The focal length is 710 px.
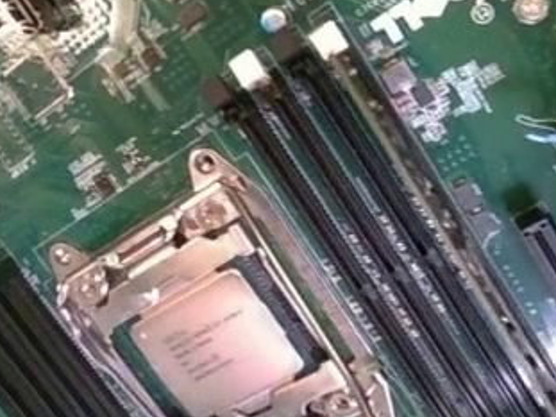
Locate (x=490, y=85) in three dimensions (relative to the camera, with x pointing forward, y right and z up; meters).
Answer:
(0.184, 0.054, 0.031)

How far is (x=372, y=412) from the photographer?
8.45 inches

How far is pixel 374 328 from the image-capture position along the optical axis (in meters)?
0.204

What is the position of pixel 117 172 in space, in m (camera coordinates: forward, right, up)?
(0.206, -0.048, 0.010)

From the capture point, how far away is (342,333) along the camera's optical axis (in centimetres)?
20.8

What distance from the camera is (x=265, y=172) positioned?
0.199m

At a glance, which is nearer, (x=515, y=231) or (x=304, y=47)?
(x=304, y=47)

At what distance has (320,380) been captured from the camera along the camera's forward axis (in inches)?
8.24

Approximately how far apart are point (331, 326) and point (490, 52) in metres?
0.087

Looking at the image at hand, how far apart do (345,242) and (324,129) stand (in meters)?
0.033

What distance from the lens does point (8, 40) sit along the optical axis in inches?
7.81

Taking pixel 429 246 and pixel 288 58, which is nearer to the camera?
pixel 288 58

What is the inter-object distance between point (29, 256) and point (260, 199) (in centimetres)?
7.8

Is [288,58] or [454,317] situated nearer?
[288,58]

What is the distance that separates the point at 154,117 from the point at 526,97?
9.9 cm

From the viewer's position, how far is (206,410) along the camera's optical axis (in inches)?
8.57

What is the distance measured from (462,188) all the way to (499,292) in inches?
1.22

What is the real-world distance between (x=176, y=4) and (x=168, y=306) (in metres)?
0.086

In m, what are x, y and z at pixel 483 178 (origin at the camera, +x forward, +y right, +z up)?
(0.192, 0.055, 0.008)

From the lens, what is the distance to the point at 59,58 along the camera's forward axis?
0.198m

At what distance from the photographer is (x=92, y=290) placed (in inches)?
8.39
